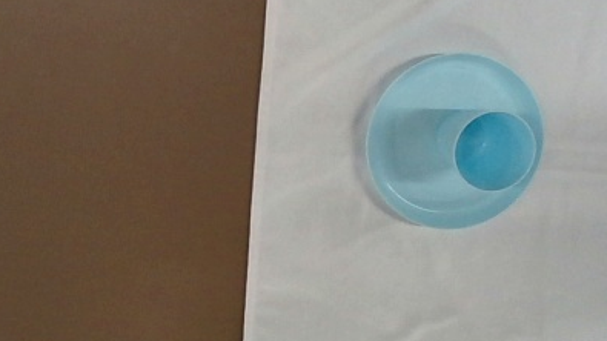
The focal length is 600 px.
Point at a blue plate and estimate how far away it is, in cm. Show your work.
Position in the image: (458, 79)
Endpoints: (454, 54), (454, 228)
Size in the image = 228 - 54 = 174 px
True size ≈ 18.4 cm
Distance = focal length × true size / size in the image = 600 × 18.4 / 174 = 63.4 cm
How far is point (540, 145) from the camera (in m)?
0.63
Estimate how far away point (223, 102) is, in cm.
61.4
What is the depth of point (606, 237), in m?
0.66
